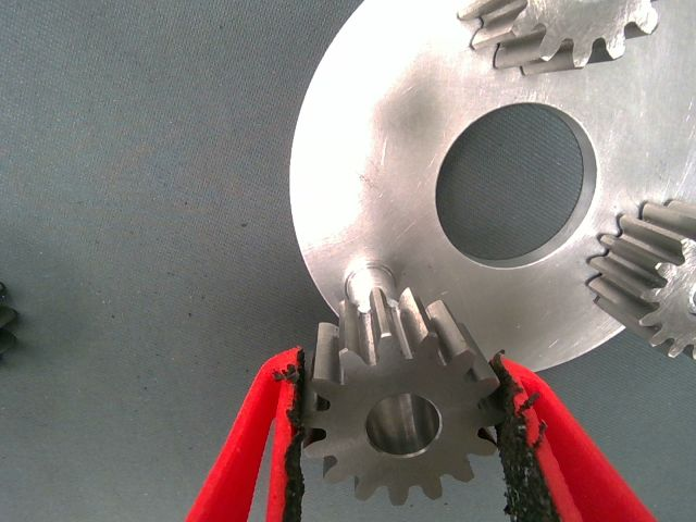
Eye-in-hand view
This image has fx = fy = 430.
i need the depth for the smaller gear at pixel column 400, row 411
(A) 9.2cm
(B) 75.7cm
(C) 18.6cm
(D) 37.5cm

A

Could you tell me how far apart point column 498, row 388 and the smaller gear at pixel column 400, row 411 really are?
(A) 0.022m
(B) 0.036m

A

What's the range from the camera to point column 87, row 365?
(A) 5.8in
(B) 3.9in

A

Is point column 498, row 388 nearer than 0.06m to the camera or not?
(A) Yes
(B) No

B

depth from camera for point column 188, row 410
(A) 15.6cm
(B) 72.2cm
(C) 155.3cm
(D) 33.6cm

A

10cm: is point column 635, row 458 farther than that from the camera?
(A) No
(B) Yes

B

